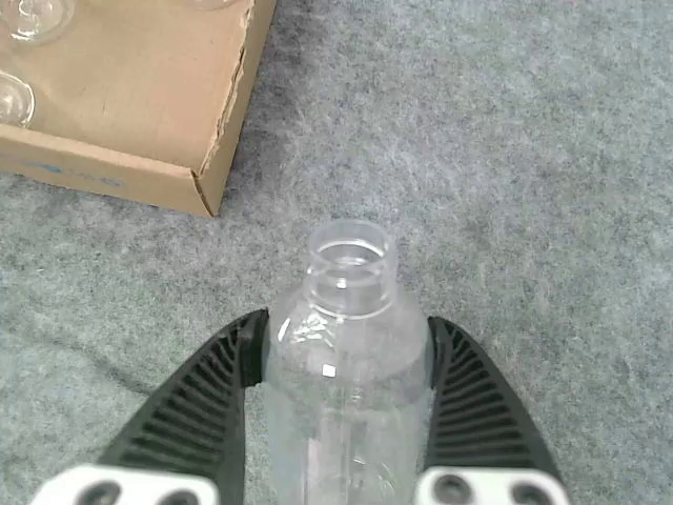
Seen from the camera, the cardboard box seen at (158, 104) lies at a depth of 0.23 m.
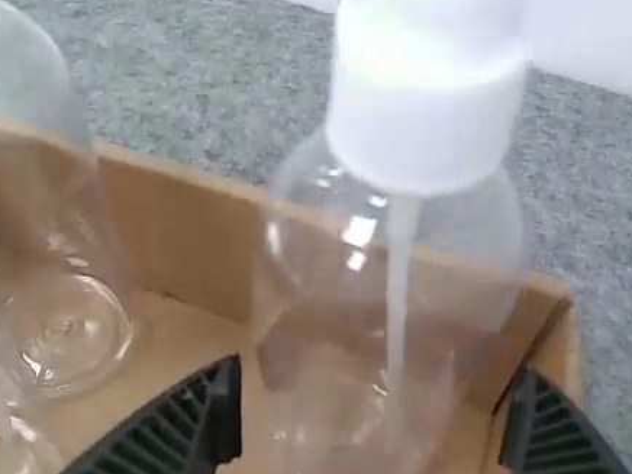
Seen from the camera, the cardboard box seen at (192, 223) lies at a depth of 0.17 m.
